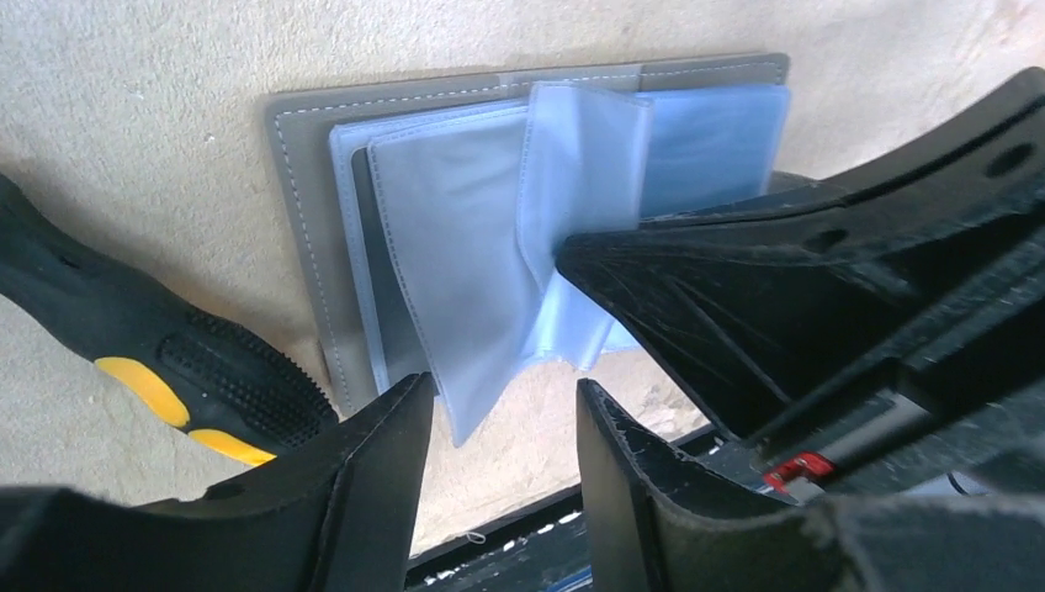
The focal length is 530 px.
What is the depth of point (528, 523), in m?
0.27
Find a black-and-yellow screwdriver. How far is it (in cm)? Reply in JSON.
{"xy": [223, 387], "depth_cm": 12.6}
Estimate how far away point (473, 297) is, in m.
0.16
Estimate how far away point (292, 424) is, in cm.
14.0
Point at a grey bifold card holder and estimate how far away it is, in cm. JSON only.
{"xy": [302, 114], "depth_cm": 12.6}
